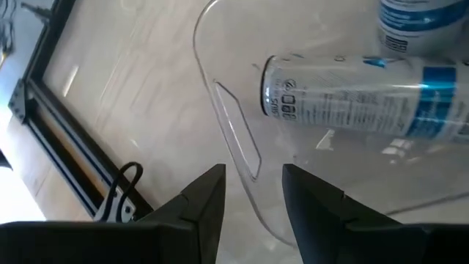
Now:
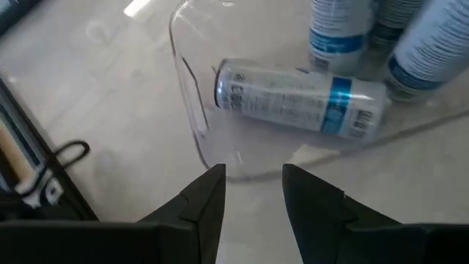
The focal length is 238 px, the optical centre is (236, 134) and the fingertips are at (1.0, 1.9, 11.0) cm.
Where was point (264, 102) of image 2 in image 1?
[324, 109]
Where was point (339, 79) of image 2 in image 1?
[434, 69]
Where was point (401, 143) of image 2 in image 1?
out of view
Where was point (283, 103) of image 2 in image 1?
[352, 106]
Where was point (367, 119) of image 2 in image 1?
out of view
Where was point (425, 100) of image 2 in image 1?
out of view
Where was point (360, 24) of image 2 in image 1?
out of view
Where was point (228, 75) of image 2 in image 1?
[274, 80]
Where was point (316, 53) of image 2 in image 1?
[388, 32]
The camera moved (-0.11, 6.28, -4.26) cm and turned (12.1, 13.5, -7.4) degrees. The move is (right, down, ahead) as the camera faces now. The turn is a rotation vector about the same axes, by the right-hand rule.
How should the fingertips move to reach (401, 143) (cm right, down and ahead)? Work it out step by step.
Match in image 1: out of view, so can't triangulate
Estimated depth ≈ 24.2 cm
Right of the camera ≈ 17.0 cm
Down from the camera ≈ 0.9 cm
From the fingertips = (right, down, depth) - fingertips = (17.0, 0.9, 24.2) - (1.0, 1.9, 11.0) = (16.0, -1.0, 13.2) cm
Between the fingers? no
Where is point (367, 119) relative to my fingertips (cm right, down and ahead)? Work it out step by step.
Match in image 1: out of view, so can't triangulate
Estimated depth ≈ 20.3 cm
Right of the camera = (x - centre x) × depth / focal length = (367 - 236) × 20.3 / 238 = 11.2 cm
Down from the camera = (y - centre y) × depth / focal length = (119 - 134) × 20.3 / 238 = -1.3 cm
From the fingertips = (right, down, depth) - fingertips = (11.2, -1.3, 20.3) - (1.0, 1.9, 11.0) = (10.2, -3.2, 9.3) cm
Between the fingers? no
